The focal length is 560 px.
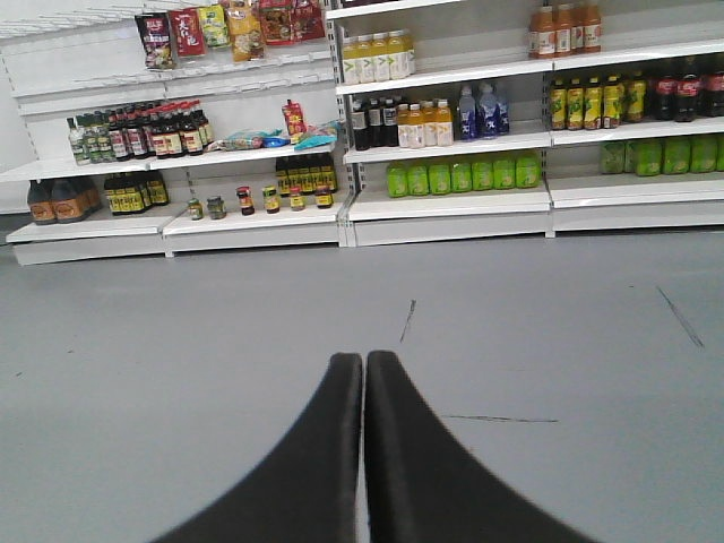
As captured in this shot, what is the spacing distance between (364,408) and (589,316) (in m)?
1.869

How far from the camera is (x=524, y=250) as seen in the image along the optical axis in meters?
2.321

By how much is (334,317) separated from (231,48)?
149.1 cm

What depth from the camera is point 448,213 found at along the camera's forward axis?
243.7 centimetres

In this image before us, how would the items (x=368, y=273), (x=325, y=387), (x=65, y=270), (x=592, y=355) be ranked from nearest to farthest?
1. (x=325, y=387)
2. (x=592, y=355)
3. (x=368, y=273)
4. (x=65, y=270)

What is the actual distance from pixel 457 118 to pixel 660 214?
3.047ft

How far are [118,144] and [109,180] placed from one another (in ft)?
0.906

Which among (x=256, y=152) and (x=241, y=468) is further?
(x=256, y=152)

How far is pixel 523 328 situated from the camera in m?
1.795

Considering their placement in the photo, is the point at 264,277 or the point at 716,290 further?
the point at 264,277

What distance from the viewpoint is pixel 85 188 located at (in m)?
3.064

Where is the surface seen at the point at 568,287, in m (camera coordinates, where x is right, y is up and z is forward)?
(0.744, -0.119, 1.995)

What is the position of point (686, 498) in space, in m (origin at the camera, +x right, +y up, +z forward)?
(0.666, -0.496, 1.146)

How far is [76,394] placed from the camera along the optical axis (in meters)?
1.801

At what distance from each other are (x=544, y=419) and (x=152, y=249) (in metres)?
2.093

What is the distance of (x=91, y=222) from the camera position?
9.763 feet

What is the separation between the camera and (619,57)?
2.159 meters

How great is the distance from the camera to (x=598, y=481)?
1.216 m

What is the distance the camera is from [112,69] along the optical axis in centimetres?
287.2

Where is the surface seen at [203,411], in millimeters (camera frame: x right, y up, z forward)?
(-449, -453, 1627)

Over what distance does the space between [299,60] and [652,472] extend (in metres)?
2.220

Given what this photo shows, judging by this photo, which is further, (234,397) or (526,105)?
(526,105)

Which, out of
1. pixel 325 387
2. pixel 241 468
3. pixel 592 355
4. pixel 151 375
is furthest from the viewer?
pixel 151 375
